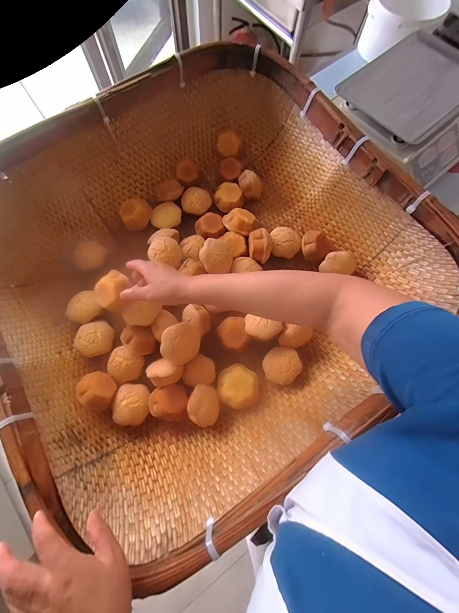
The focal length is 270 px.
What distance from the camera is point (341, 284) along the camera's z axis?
1.026ft

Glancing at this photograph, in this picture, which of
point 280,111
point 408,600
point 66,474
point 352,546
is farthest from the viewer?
point 280,111

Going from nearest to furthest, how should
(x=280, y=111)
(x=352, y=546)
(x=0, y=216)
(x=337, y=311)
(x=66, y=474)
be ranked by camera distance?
1. (x=352, y=546)
2. (x=337, y=311)
3. (x=66, y=474)
4. (x=0, y=216)
5. (x=280, y=111)

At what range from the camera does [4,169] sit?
18.71 inches

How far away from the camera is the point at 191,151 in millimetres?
636

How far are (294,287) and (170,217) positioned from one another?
37.7 centimetres

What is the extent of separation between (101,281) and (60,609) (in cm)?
39.6

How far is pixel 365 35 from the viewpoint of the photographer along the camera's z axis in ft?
2.138

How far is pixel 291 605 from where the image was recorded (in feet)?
0.764

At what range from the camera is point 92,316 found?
20.96 inches

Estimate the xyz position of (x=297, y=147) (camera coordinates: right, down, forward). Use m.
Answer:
(0.154, -0.366, 0.607)

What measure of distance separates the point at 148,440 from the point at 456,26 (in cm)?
109.7

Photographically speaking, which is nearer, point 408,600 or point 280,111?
point 408,600

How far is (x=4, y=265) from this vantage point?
51.2cm

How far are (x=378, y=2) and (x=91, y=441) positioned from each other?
108.0cm

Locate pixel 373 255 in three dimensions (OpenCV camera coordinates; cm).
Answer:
(30.9, -11.3, 59.2)

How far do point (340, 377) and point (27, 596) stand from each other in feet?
1.602

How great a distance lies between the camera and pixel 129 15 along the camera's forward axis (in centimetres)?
132.4

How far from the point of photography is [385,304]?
0.283 meters

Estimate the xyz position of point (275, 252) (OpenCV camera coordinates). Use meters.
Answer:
(0.101, -0.122, 0.593)

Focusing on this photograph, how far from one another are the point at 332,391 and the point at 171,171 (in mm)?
599

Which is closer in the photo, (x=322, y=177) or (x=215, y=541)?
(x=215, y=541)
